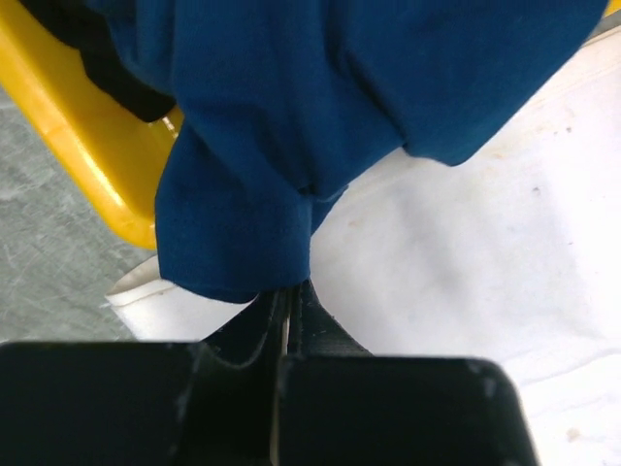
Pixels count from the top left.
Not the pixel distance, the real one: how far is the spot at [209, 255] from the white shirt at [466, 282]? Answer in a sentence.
The vector from the spot at [209, 255] to the white shirt at [466, 282] has a length of 16.4 cm.
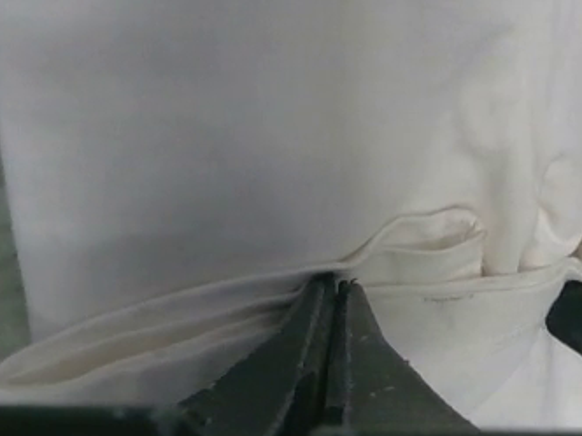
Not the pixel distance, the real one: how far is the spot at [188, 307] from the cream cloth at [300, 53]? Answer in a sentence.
The vector from the spot at [188, 307] to the cream cloth at [300, 53] has a length of 5.3 cm.
